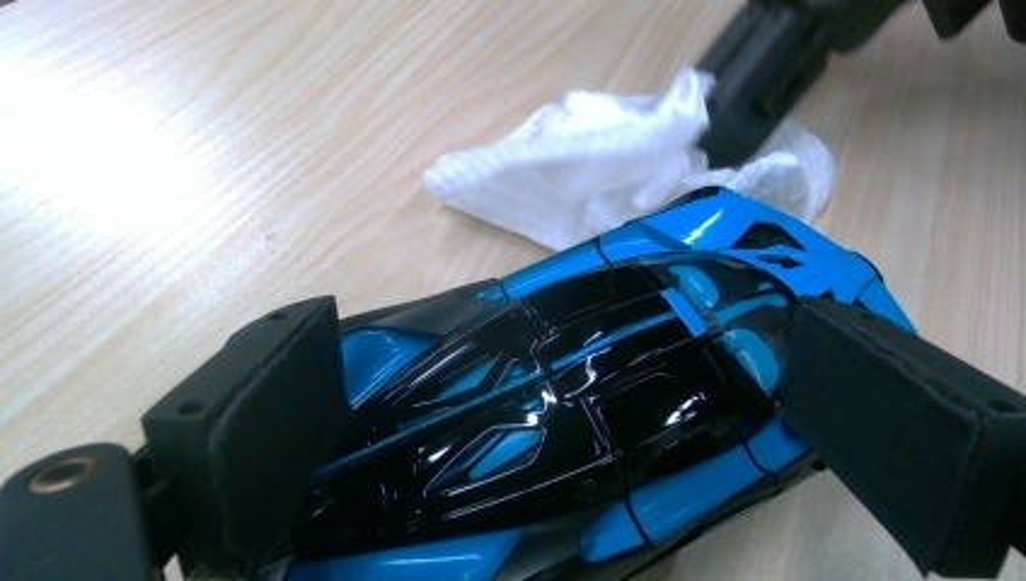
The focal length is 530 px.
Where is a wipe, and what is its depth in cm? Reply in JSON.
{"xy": [601, 158], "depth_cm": 13.8}
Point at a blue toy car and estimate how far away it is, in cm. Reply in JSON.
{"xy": [567, 434], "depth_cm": 8.8}
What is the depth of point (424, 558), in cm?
7.4
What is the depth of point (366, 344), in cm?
9.7
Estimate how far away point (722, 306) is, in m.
0.108
